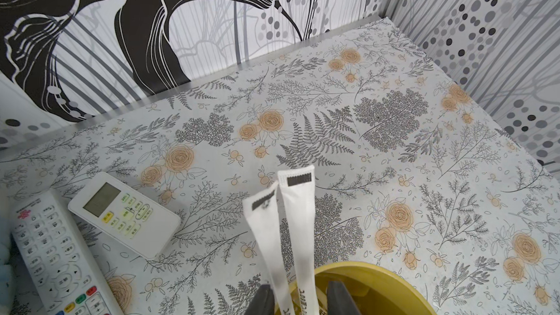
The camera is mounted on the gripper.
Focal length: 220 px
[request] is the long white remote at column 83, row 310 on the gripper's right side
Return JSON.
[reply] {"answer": false}
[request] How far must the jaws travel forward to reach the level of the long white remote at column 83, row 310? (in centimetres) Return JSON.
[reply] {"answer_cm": 8}
